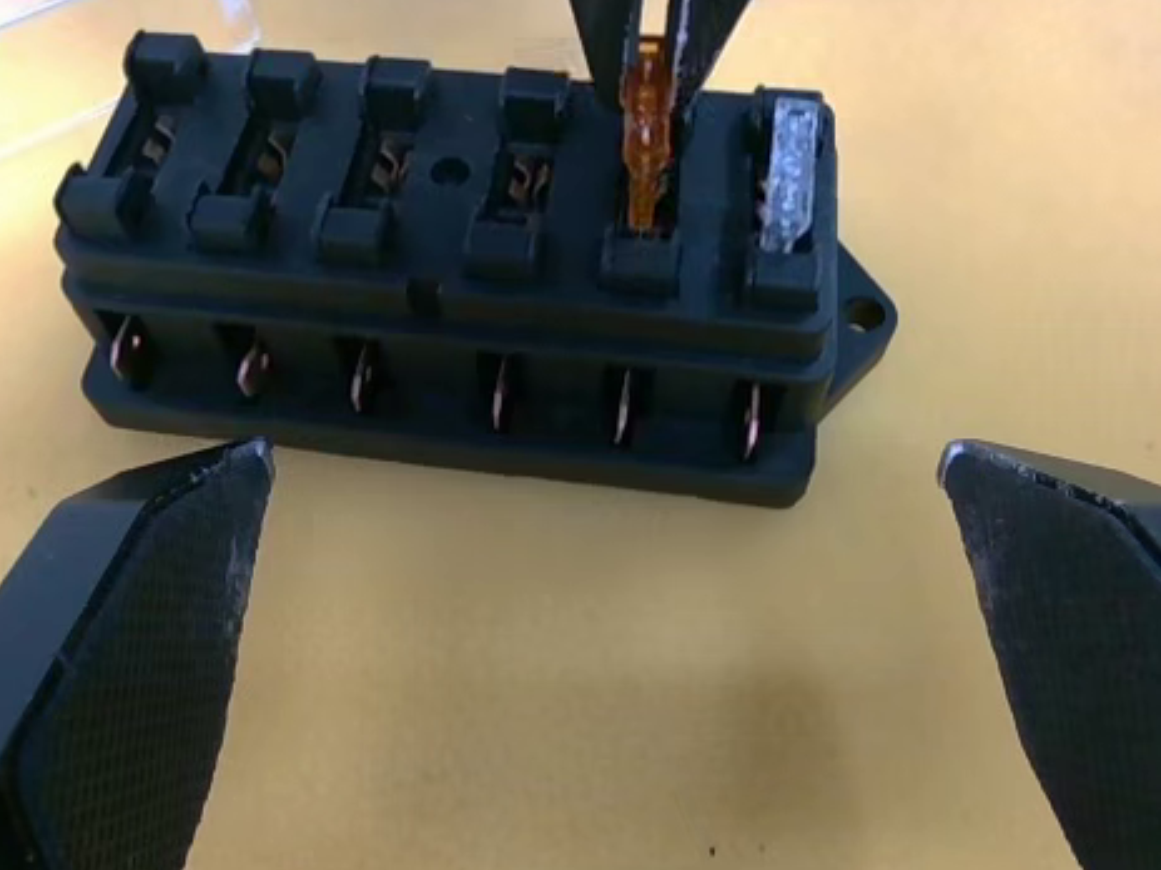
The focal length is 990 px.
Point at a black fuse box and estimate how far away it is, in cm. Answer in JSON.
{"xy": [377, 259], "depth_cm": 11.0}
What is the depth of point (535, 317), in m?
0.11
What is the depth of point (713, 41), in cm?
10.2
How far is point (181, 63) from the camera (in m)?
0.12
